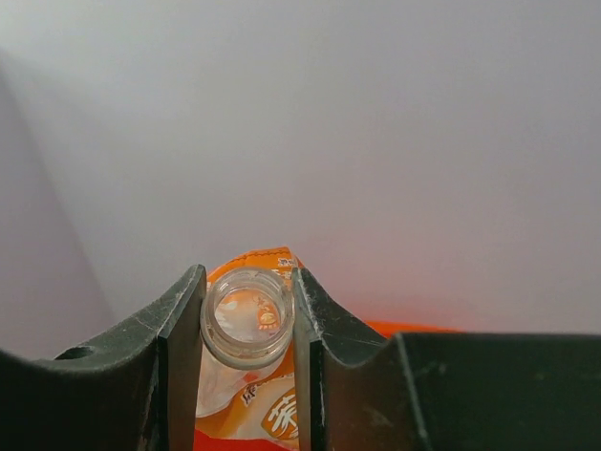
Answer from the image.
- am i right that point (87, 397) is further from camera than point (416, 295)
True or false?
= False
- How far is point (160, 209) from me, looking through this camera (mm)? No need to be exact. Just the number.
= 648
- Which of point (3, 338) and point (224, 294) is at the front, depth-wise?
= point (224, 294)
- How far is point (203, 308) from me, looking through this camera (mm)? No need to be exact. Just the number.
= 130
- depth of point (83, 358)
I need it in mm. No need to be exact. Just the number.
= 66
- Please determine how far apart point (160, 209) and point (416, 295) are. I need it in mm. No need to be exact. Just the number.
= 402
